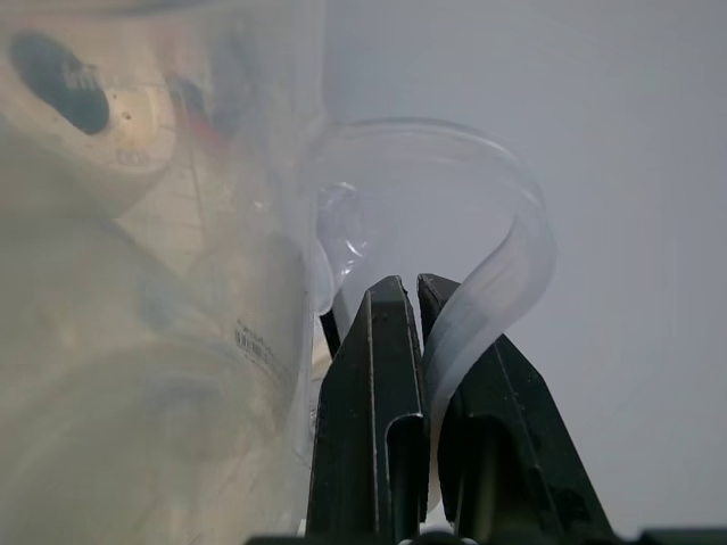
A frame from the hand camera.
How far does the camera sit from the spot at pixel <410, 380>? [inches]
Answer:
Its depth is about 2.5 inches.
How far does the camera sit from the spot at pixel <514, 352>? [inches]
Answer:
Its depth is about 2.7 inches.
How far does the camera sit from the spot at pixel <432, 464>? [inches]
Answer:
Its depth is about 2.8 inches.
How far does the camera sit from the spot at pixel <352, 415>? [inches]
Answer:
Its depth is about 2.4 inches.
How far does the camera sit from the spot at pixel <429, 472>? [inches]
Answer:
Its depth is about 2.7 inches.
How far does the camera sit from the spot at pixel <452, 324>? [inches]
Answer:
Its depth is about 2.8 inches.
